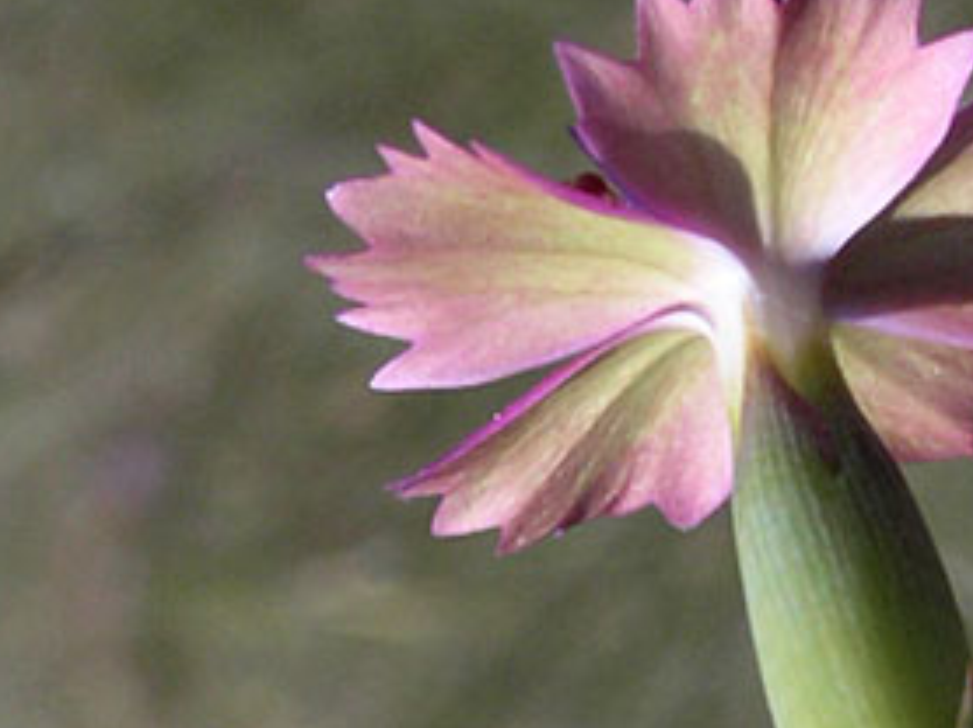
Kindly provide the distance between the petal with toothed edge @ (771, 99) and the green calyx tube @ (883, 708).
1.7 centimetres or so.
What is the distance between point (806, 306) and the dianthus flower @ (789, 386), measured point to point?
My estimate is 0.2 centimetres.
How far from the camera would you say the green calyx tube is?
10.4 centimetres.
What distance is the dianthus flower @ (789, 386) from the camera at?
Around 10.5 centimetres.
